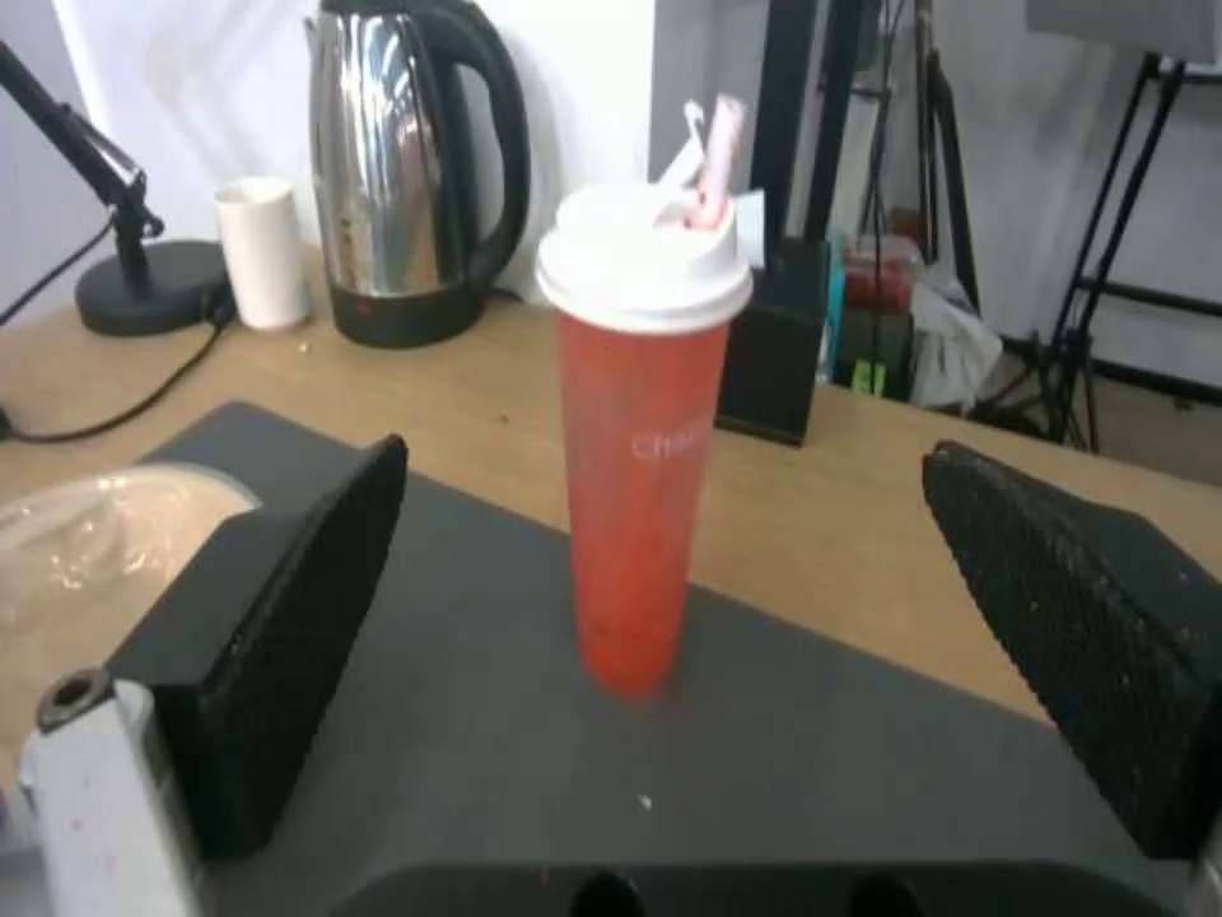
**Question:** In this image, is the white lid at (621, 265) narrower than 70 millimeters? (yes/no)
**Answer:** yes

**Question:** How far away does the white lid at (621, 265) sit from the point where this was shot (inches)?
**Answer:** 9.3 inches.

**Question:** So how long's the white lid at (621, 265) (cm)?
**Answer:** It measures roughly 8.6 centimeters.

